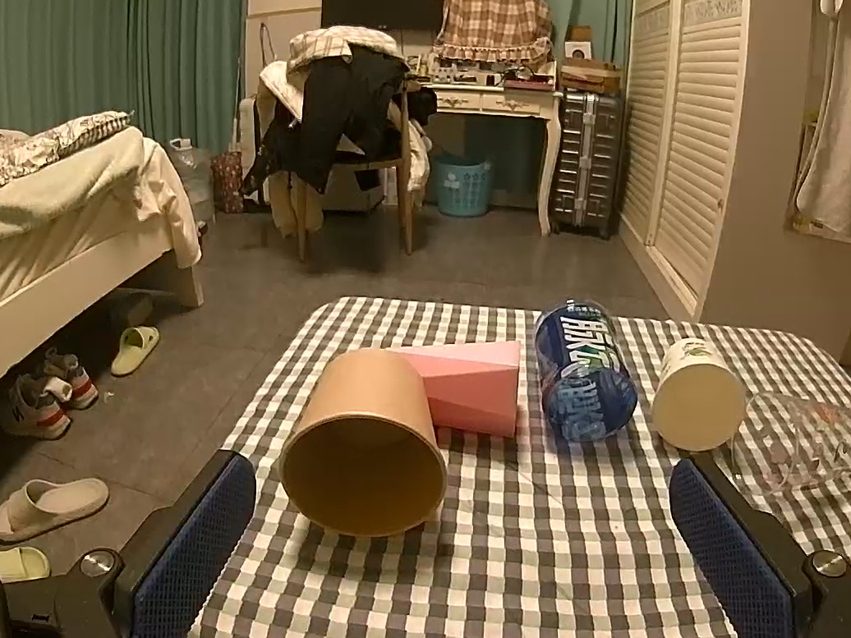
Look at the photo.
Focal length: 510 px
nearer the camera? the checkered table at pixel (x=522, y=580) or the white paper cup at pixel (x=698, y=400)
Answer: checkered table
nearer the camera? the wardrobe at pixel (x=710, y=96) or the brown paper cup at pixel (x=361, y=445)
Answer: brown paper cup
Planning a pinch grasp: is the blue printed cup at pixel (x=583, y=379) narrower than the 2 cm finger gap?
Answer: No.
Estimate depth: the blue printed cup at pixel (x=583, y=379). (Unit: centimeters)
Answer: 32.0
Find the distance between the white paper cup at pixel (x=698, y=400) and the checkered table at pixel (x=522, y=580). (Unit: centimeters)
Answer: 17.9
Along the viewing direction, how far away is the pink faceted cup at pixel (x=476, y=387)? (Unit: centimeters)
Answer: 32.6
